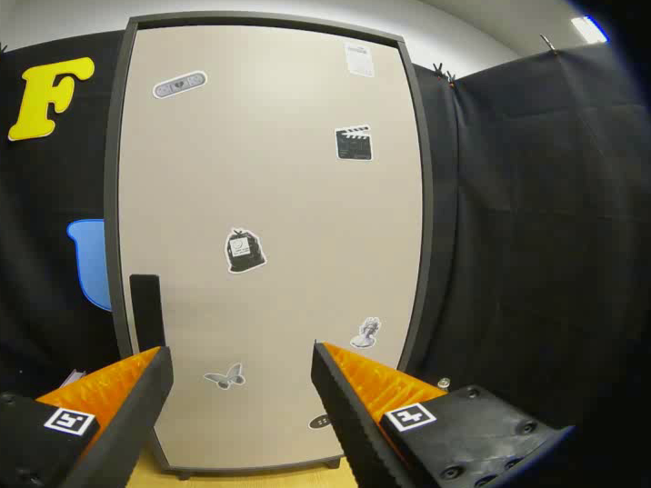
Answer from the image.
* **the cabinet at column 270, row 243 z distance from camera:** 31 centimetres
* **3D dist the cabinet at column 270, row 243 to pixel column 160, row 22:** 34 centimetres
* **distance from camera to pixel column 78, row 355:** 57 centimetres
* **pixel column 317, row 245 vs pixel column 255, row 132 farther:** pixel column 317, row 245
